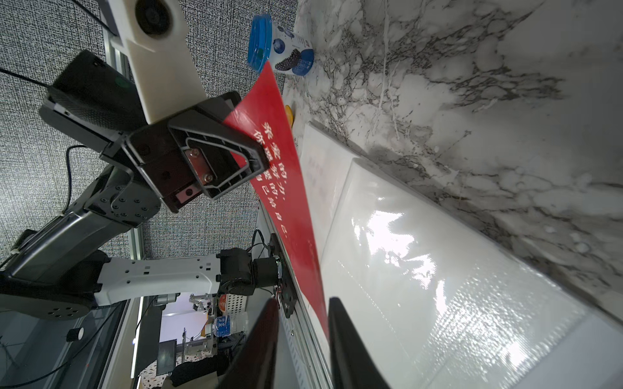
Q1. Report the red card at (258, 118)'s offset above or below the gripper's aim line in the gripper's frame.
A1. up 6.9 cm

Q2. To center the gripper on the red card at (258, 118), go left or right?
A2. left

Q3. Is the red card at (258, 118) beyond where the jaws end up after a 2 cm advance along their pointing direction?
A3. yes

